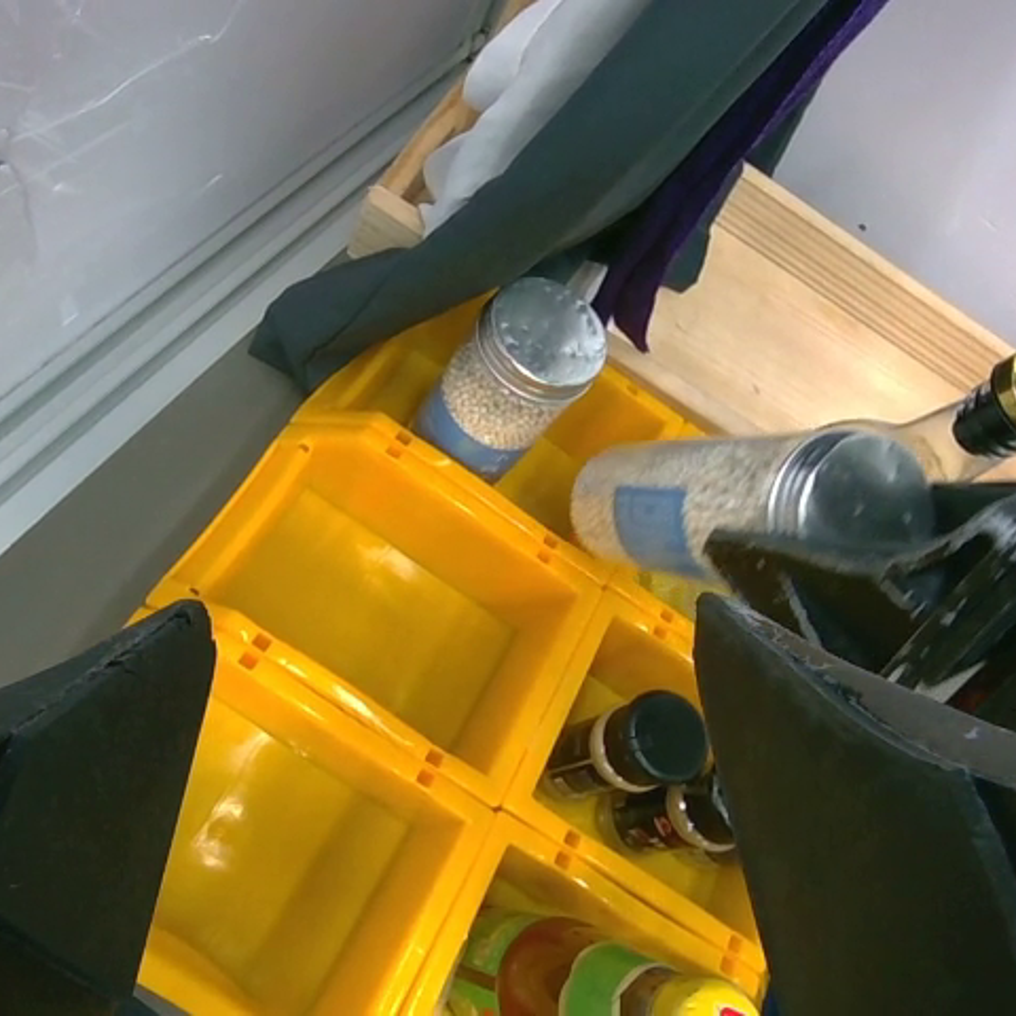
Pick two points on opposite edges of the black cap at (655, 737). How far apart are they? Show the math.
Actual span ≈ 3.8 cm
Edges: (651, 693), (661, 784)
Span in the image = √((661 − 651)² + (784 − 693)²) = 92 px
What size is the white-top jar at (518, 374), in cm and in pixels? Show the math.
Actual span ≈ 9.7 cm
Edges: (462, 461), (573, 293)
Span in the image = √((573 − 462)² + (461 − 293)²) = 201 px
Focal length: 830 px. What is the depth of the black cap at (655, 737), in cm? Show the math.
Depth = focal length × actual span / span in the image = 830 × 3.8 / 92 = 34.3 cm
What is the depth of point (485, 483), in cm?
40.9
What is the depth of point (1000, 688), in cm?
18.9
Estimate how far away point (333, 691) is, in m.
0.35
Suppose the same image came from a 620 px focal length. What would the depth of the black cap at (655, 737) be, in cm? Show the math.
Depth = focal length × actual span / span in the image = 620 × 3.8 / 92 = 25.6 cm
